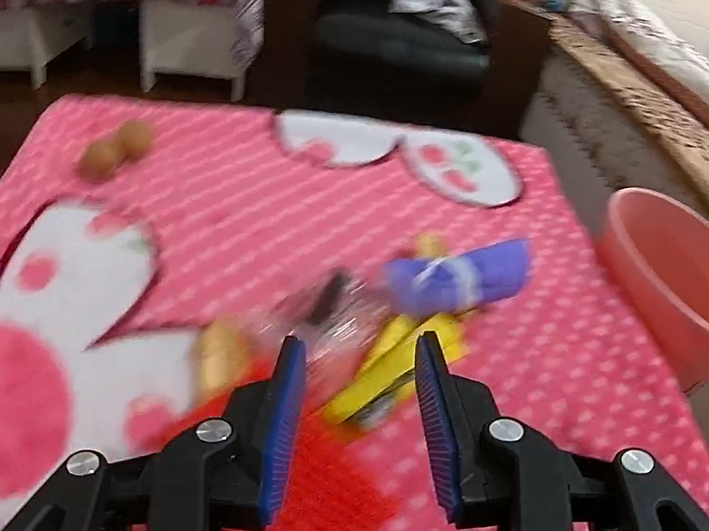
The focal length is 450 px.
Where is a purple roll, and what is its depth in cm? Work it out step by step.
Location: (458, 275)
Opposite edges: (454, 255), (463, 311)
Span in the image = √((463 − 454)² + (311 − 255)²) = 57 px
True span ≈ 3.5 cm
Depth = focal length × true span ÷ span in the image = 450 × 3.5 ÷ 57 = 27.6 cm
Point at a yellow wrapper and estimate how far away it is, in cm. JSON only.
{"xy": [394, 370], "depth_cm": 21.4}
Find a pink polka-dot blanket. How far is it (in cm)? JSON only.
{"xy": [610, 395], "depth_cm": 25.1}
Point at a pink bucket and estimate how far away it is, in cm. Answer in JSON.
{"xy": [676, 277], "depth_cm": 44.0}
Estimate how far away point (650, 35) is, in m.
1.11
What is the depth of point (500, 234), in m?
0.36
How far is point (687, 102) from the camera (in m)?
0.91
